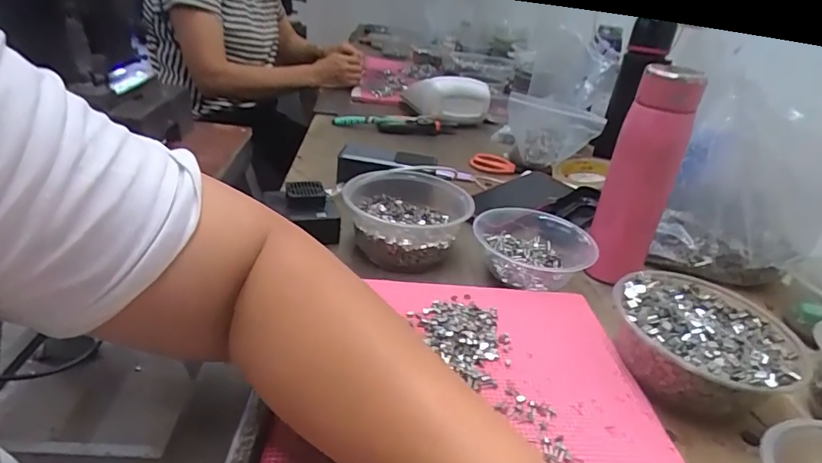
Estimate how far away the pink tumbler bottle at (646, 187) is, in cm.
48.3
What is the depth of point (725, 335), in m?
0.364
